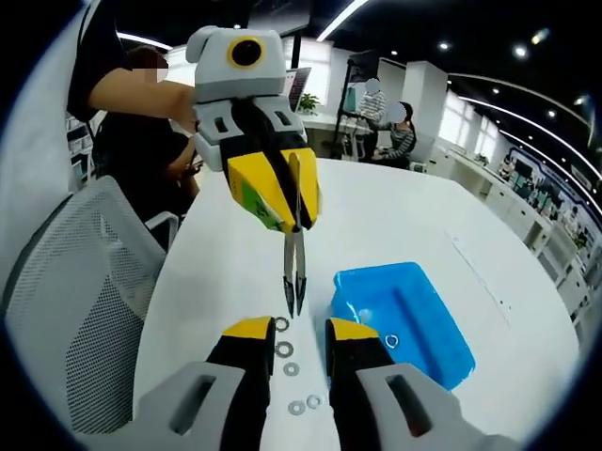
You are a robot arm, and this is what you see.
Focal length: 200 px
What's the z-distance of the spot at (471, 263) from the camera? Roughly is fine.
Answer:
316 mm.
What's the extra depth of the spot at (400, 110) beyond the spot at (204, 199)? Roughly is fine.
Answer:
1148 mm.
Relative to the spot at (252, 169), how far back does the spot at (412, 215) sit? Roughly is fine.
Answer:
349 mm.
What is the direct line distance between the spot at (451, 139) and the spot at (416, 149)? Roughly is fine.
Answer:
3442 mm.
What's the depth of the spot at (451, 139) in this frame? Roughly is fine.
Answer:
3718 mm.
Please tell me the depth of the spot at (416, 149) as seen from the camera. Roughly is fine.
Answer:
1950 mm.
